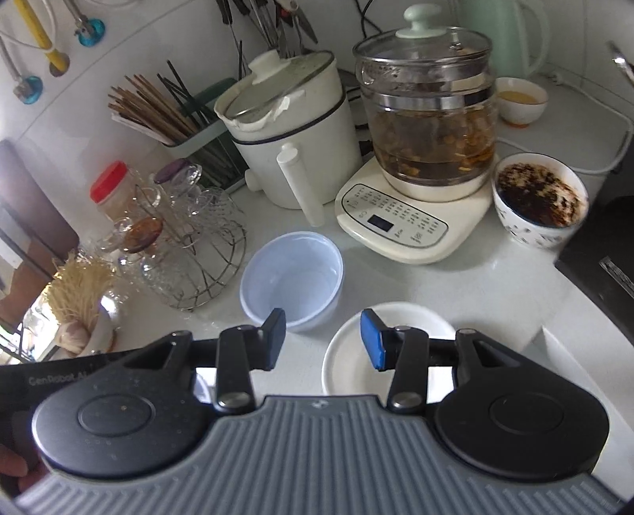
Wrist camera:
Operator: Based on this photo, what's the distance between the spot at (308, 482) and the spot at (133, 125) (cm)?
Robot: 49.7
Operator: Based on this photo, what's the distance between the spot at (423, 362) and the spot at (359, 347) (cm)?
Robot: 19.7
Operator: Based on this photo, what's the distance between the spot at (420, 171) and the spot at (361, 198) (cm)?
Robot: 9.0
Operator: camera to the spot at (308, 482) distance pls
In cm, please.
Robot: 3.5
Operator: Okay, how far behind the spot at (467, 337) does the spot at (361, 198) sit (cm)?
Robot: 28.5
